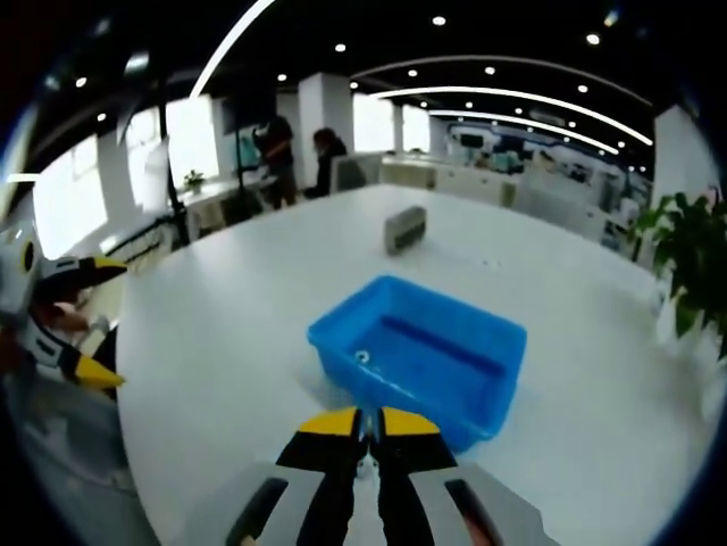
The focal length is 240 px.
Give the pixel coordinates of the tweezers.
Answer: not visible
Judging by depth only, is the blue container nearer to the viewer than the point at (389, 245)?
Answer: yes
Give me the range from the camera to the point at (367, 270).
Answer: ~39.2 cm
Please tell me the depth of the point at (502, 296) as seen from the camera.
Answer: ~32.2 cm
